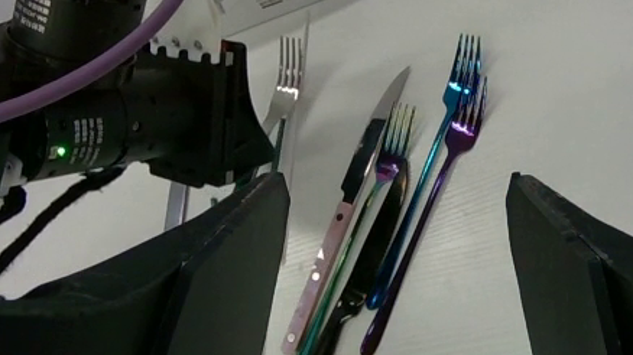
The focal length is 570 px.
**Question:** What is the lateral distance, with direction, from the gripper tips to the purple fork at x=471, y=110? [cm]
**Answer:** 6 right

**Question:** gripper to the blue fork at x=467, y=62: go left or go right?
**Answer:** right

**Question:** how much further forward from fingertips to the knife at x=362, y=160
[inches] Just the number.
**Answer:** 7

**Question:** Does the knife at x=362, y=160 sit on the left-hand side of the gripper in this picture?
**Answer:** yes

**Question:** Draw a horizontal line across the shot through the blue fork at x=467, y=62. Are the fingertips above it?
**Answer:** no

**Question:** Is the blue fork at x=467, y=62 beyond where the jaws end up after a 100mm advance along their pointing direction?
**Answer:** yes

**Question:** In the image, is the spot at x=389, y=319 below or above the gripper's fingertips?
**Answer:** below

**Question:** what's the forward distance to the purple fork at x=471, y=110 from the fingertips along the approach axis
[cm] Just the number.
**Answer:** 19

